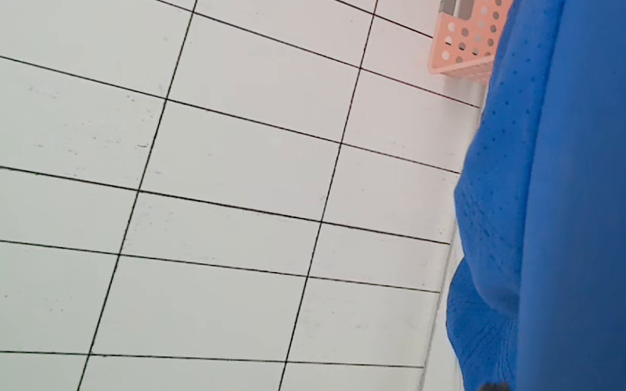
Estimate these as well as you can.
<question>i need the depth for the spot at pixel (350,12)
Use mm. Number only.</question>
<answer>547</answer>
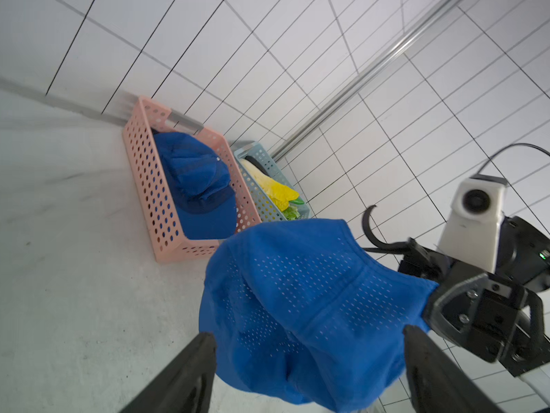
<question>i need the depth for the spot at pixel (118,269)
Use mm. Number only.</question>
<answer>350</answer>
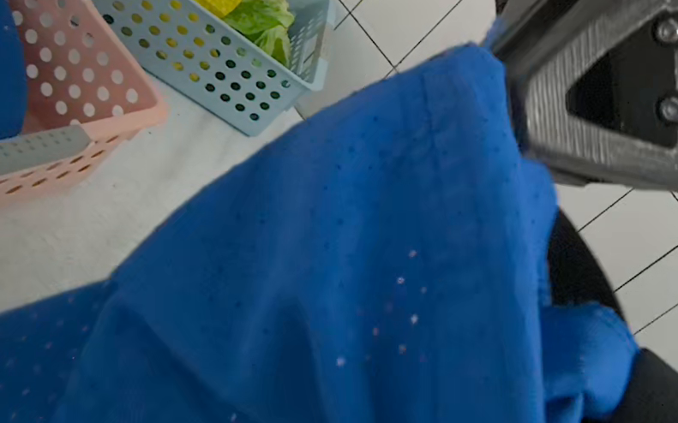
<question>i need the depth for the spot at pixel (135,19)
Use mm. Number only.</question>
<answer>487</answer>
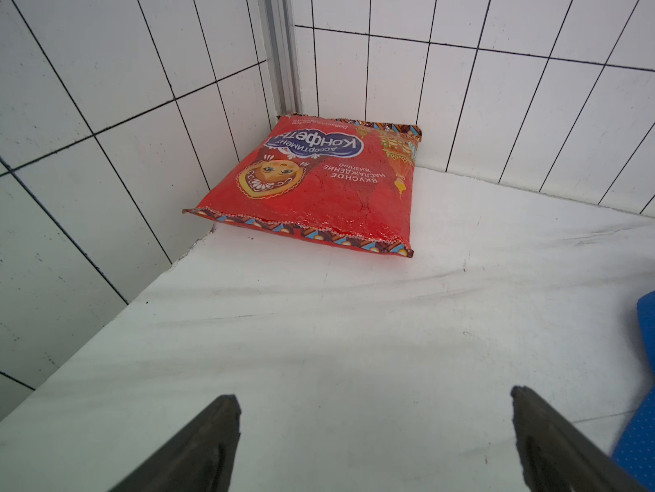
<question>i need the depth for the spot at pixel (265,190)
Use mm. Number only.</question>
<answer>275</answer>
